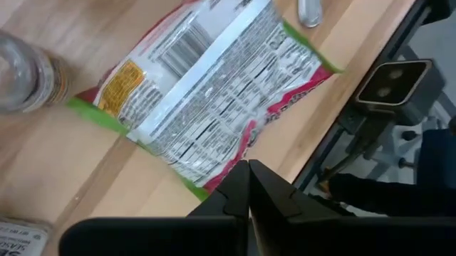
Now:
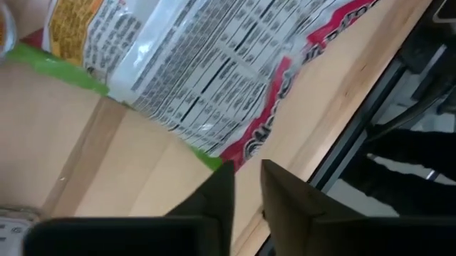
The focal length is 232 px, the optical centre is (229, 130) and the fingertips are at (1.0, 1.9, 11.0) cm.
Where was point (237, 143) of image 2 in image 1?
[217, 177]
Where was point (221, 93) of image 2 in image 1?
[209, 141]
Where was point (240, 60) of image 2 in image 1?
[222, 120]
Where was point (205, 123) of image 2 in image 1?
[196, 160]
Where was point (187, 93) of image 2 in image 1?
[185, 139]
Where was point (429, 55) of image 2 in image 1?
[357, 122]
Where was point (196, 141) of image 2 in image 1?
[188, 173]
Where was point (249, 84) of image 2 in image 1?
[228, 137]
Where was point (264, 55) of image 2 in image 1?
[238, 119]
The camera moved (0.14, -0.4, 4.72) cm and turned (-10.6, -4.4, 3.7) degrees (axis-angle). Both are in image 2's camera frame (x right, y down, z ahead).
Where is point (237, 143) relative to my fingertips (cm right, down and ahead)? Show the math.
Match in image 1: (217, 177)
Lens distortion: small
Corrected for the turn = (217, 177) rotated by (10.6, 4.4, -3.7) degrees = (237, 134)
Shift in y = 134 - 143 = -9 px, too small to triangulate
Estimated depth: about 11.5 cm
Right of the camera = (x - centre x) * depth / focal length = (237 - 229) * 11.5 / 232 = 0.4 cm
Down from the camera = (y - centre y) * depth / focal length = (143 - 130) * 11.5 / 232 = 0.6 cm
Offset = (right, down, depth) - fingertips = (0.4, 0.6, 11.5) - (1.0, 1.9, 11.0) = (-0.6, -1.3, 0.5) cm
Between the fingers? maybe
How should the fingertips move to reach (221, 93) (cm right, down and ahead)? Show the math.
Match in image 1: (209, 141)
Lens distortion: small
Corrected for the turn = (209, 141) rotated by (10.6, 4.4, -3.7) degrees = (226, 99)
Shift in y = 99 - 93 = 6 px, too small to triangulate
Estimated depth: about 9.7 cm
Right of the camera = (x - centre x) * depth / focal length = (221 - 229) * 9.7 / 232 = -0.3 cm
Down from the camera = (y - centre y) * depth / focal length = (93 - 130) * 9.7 / 232 = -1.5 cm
Offset = (right, down, depth) - fingertips = (-0.3, -1.5, 9.7) - (1.0, 1.9, 11.0) = (-1.3, -3.4, -1.3) cm
Between the fingers? no
